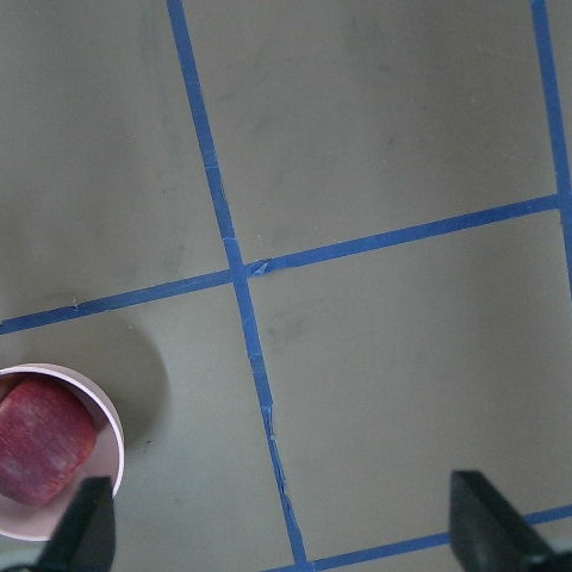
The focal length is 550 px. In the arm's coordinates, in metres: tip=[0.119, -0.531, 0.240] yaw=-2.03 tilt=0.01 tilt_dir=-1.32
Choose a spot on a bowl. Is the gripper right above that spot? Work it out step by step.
Bowl: pixel (18, 521)
Where the gripper would land: (253, 336)
Error right in the picture ~ -0.161 m
Error up in the picture ~ -0.113 m
Picture right, in the arm's axes = (cos(yaw), sin(yaw)) = (cos(-2.03), sin(-2.03)) = (-0.443, -0.896)
Picture up, in the arm's axes = (-sin(yaw), cos(yaw)) = (0.896, -0.443)
Move = error right * picture right + error up * picture up = -0.161 * (-0.443, -0.896) + (-0.113) * (0.896, -0.443) = (-0.030, 0.194) m
Target = tip + move = (0.119, -0.531) + (-0.030, 0.194) = (0.089, -0.337) m
Length of the move = sqrt((-0.030)**2 + 0.194**2) = 0.196 m
Lined up (within 0.02 m)? 0.196 >= 0.02, so no
